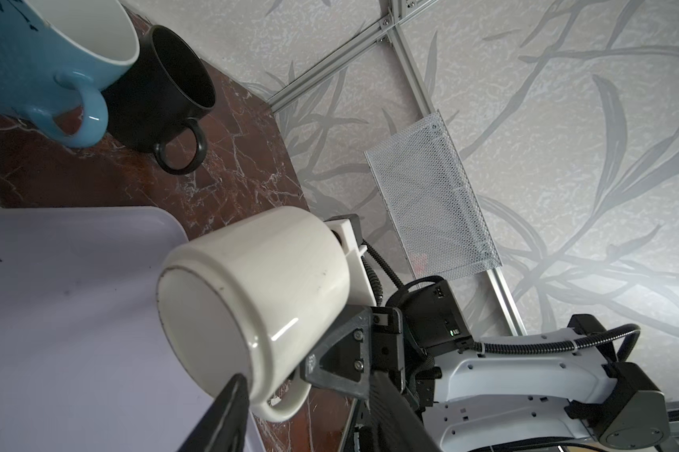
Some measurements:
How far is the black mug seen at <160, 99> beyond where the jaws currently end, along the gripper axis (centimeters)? About 22.8 cm
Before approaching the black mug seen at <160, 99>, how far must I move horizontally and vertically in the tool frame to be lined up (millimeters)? Left 140 mm, up 83 mm
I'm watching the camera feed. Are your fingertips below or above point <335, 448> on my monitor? Above
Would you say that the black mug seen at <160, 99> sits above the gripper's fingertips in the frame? Yes
